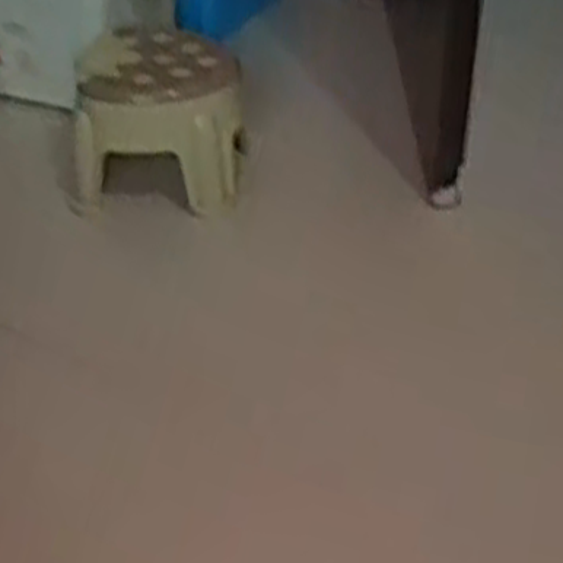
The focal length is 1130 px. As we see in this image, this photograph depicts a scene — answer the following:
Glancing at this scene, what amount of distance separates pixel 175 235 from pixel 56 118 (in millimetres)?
329

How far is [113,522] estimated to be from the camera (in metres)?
1.852

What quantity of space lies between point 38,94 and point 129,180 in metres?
0.451

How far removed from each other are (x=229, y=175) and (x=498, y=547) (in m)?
0.740

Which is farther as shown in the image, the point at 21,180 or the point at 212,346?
the point at 212,346

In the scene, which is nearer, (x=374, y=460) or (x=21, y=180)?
(x=21, y=180)

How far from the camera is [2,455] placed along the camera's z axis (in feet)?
5.747

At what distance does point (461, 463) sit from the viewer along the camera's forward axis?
176.5cm

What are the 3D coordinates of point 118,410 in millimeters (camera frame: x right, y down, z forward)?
(-248, 197, 1749)

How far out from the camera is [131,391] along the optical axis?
1.753 m

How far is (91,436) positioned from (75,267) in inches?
11.07

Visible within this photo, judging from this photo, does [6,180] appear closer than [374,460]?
Yes

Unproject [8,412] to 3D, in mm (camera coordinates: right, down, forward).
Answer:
(-406, 195, 1714)

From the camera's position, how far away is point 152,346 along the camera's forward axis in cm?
174.1

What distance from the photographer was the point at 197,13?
7.093ft

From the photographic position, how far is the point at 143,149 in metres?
1.640

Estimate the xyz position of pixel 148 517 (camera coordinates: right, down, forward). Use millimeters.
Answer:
(-216, 382, 1852)

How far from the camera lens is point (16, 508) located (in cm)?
178.5

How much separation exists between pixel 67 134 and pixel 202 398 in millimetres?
467

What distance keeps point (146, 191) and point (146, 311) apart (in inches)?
6.93

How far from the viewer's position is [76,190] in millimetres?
1674
